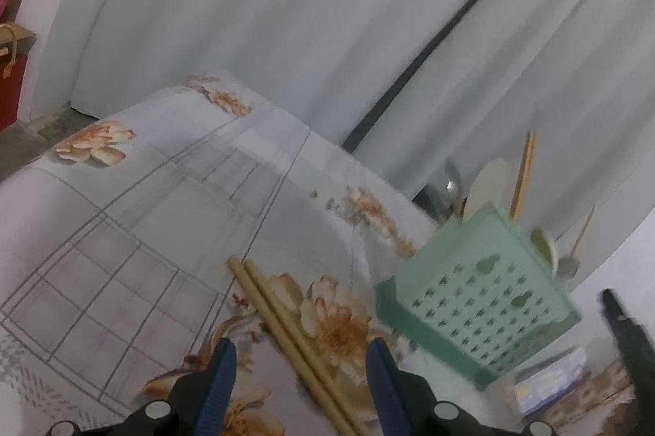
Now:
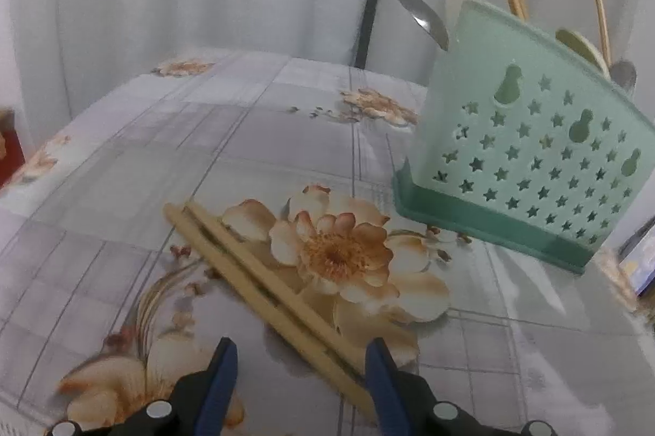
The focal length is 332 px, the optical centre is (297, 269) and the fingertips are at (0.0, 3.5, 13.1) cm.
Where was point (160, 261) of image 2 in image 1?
[226, 304]
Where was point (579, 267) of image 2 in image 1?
[484, 385]
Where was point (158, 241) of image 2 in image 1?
[223, 286]
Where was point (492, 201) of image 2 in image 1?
[442, 327]
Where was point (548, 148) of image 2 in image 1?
[494, 306]
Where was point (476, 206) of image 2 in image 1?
[430, 328]
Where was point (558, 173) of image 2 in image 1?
[492, 322]
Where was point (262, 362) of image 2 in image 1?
[295, 400]
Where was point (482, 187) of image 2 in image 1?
[439, 318]
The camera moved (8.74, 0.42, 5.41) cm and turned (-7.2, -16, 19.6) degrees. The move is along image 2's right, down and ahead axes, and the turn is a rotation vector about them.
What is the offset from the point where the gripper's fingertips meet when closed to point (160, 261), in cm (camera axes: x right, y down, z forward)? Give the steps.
Match in image 1: (226, 304)
Lens distortion: small
Corrected for the turn = (226, 304) rotated by (7.2, 16, -19.6) degrees = (327, 268)
Disparity in x = 327 − 160 = 167 px
Pixels from centre = 327 − 297 = 30 px
Depth = (focal length × move right − pixels from centre × move ahead) / disparity = (332 × 8.74 − 30 × 5.41) / 167 = (2901.68 − 162.3) / 167 = 2739.38 / 167 = 16.4 cm
Right of the camera ≈ -7.2 cm
Down from the camera ≈ -0.5 cm
Offset = (right, down, depth) − fingertips = (-7.2, -0.5, 16.4) − (0.0, 3.5, 13.1) = (-7.2, -4.0, 3.3) cm
Would the fingertips close on that exact spot? no
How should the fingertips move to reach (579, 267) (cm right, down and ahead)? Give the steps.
Match in image 1: (484, 385)
Lens distortion: too large to triangulate
Depth by eye ≈ 20.3 cm
Right of the camera ≈ 23.7 cm
Down from the camera ≈ -0.2 cm
Offset = (right, down, depth) − fingertips = (23.7, -0.2, 20.3) − (0.0, 3.5, 13.1) = (23.7, -3.7, 7.2) cm
Would the fingertips close on that exact spot? no
